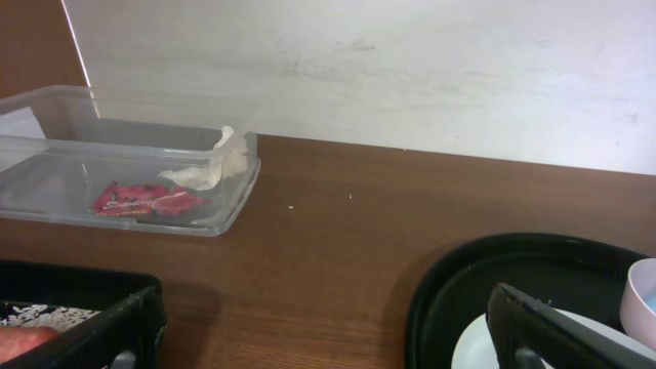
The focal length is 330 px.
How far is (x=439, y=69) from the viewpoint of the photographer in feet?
1.822

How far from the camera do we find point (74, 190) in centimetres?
37.0

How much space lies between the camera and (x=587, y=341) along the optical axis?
6.2 cm

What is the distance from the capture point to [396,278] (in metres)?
0.345

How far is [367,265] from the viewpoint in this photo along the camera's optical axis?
35.8 cm

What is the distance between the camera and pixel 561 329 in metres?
0.068

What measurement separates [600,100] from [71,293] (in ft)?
2.480

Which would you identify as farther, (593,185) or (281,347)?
(593,185)

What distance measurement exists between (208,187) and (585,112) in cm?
61.0

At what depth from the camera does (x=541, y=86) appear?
0.547m

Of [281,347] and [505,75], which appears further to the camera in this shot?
[505,75]

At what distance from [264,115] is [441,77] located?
0.326m

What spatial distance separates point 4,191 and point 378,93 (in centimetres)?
53.4

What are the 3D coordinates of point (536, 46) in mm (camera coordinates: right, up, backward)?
(327, 220, -520)

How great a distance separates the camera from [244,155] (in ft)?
1.399

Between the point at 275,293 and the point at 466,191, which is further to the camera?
the point at 466,191

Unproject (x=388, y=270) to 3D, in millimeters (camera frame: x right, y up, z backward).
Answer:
(63, -89, -355)

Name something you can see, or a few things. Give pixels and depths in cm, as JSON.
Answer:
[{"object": "tub", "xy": [62, 122], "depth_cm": 56.6}]
